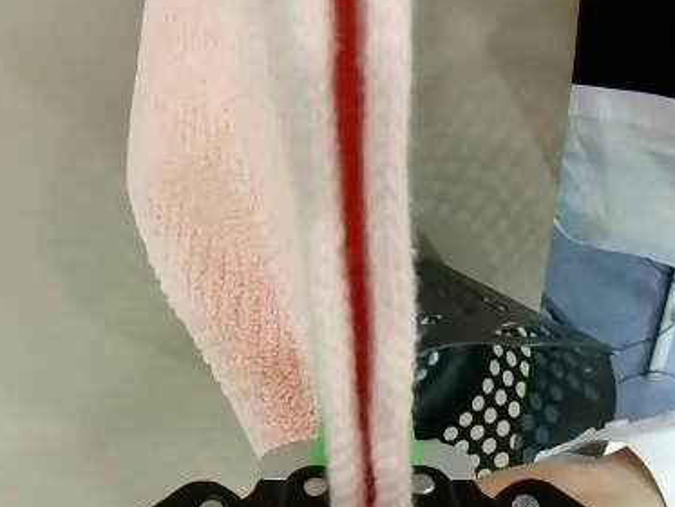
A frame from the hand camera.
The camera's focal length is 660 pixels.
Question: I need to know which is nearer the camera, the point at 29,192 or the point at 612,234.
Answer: The point at 29,192

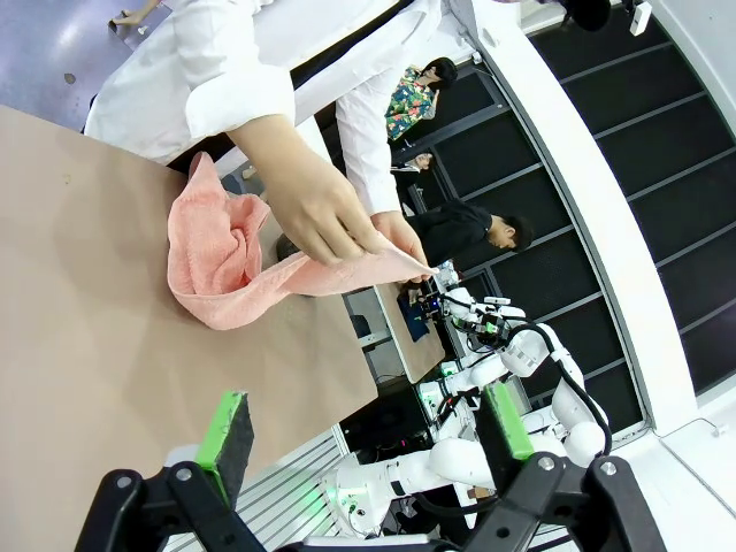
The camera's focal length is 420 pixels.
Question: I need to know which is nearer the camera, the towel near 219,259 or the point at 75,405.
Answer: The point at 75,405

